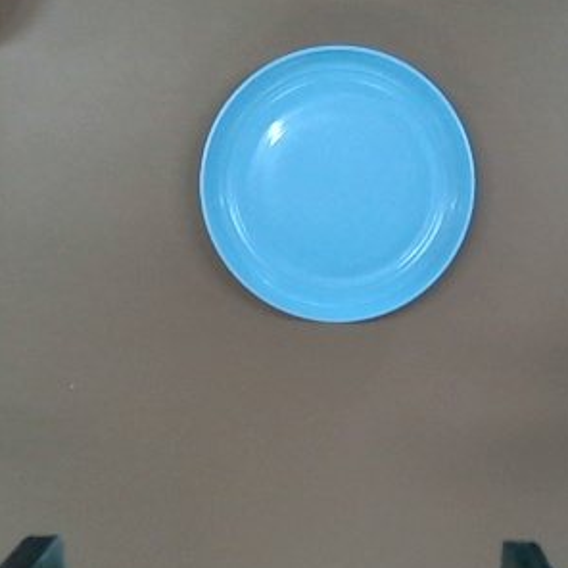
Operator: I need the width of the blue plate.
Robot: About 199 millimeters
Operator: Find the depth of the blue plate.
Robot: About 553 millimeters
